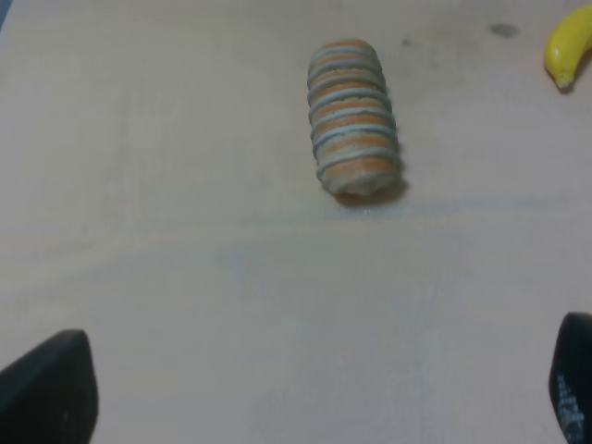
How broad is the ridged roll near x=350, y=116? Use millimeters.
58
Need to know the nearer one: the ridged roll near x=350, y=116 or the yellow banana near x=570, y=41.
ridged roll
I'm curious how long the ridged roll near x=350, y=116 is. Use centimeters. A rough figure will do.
12
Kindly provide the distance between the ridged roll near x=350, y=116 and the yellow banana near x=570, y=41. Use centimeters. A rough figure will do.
21
